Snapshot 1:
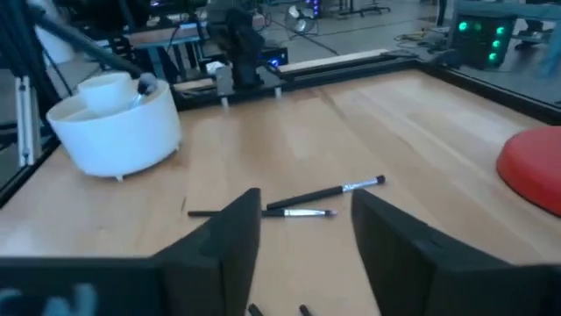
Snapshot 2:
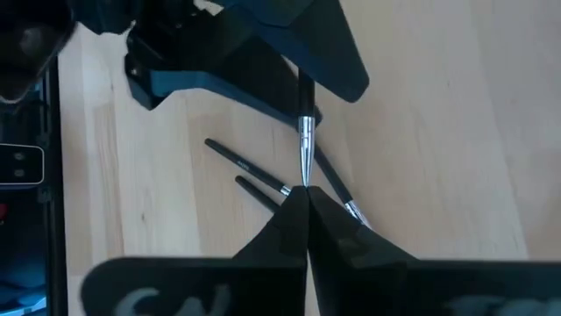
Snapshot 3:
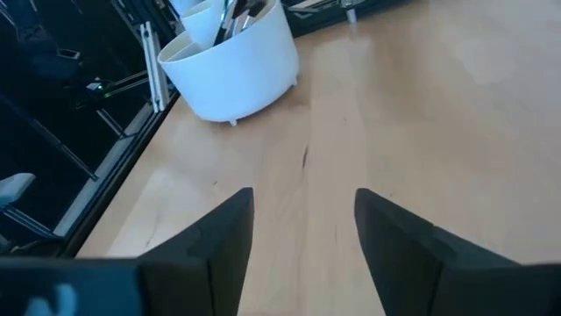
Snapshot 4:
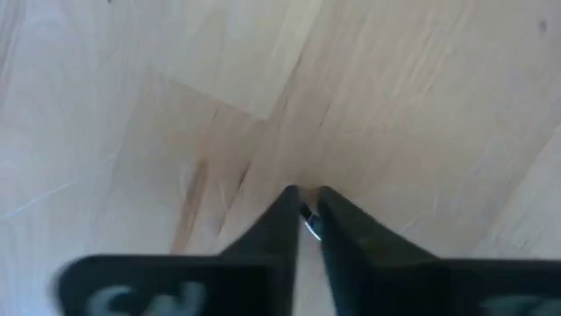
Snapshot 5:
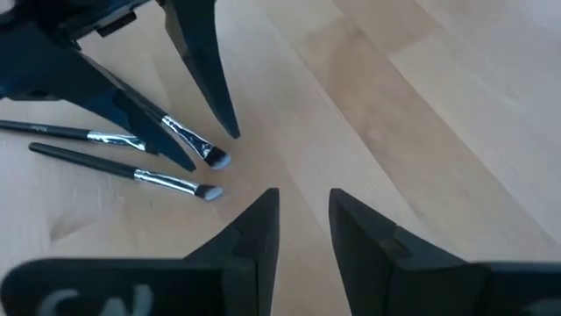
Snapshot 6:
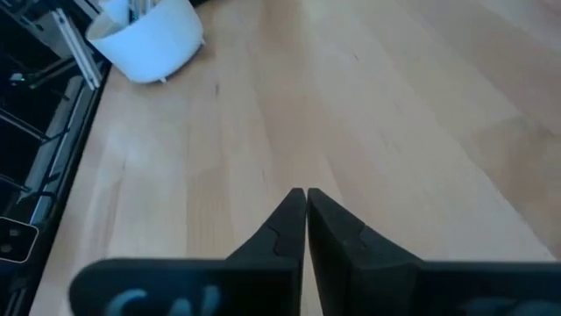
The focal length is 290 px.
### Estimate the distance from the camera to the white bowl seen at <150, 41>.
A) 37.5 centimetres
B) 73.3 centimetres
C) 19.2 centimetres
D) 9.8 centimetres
A) 37.5 centimetres

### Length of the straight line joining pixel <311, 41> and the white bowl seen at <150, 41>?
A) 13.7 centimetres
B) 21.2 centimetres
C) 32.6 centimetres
B) 21.2 centimetres

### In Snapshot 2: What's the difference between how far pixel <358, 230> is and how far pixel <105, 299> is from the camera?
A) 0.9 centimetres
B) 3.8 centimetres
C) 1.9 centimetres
B) 3.8 centimetres

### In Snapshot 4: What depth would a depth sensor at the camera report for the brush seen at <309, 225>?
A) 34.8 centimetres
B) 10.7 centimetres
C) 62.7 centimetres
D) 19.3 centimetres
B) 10.7 centimetres

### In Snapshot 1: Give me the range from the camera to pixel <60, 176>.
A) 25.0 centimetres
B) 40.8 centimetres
B) 40.8 centimetres

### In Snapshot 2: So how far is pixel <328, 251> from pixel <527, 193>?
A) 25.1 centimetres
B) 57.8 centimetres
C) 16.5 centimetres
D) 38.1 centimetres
C) 16.5 centimetres

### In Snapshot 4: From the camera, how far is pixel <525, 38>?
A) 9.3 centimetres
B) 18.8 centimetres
A) 9.3 centimetres

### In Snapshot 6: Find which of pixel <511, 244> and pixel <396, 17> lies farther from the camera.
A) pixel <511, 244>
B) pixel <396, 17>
B) pixel <396, 17>

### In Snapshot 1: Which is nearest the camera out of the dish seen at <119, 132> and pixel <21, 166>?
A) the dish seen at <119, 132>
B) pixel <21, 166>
A) the dish seen at <119, 132>

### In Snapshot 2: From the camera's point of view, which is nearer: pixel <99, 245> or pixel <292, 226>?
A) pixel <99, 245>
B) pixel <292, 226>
B) pixel <292, 226>

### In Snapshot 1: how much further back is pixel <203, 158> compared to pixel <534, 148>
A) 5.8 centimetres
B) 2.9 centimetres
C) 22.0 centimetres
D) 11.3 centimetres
D) 11.3 centimetres

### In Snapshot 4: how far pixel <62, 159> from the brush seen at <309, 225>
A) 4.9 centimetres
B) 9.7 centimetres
B) 9.7 centimetres

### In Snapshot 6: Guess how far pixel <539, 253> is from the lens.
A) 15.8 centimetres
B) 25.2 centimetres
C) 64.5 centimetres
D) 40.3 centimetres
A) 15.8 centimetres

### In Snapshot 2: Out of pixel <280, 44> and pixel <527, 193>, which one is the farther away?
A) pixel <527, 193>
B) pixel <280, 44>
A) pixel <527, 193>

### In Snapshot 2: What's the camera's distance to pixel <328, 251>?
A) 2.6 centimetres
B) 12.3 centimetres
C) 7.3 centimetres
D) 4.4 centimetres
C) 7.3 centimetres

